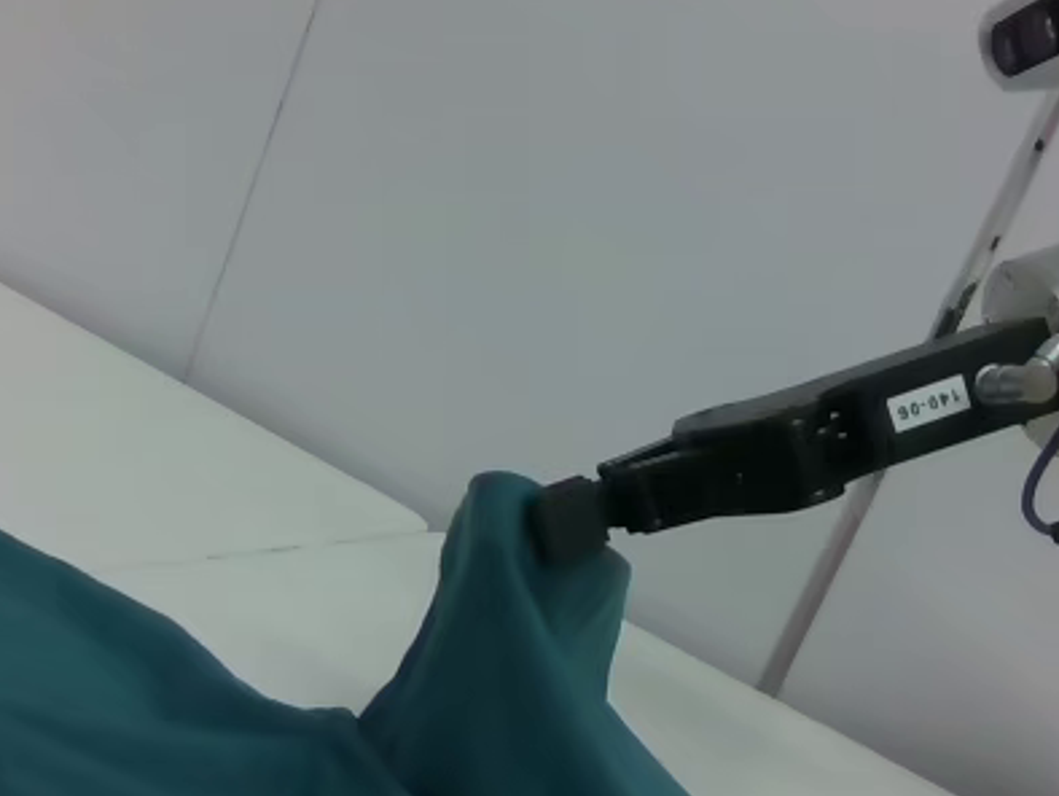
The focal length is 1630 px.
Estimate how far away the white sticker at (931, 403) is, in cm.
44.3
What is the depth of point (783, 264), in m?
0.808
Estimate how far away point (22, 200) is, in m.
1.029
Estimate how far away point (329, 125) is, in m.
0.922
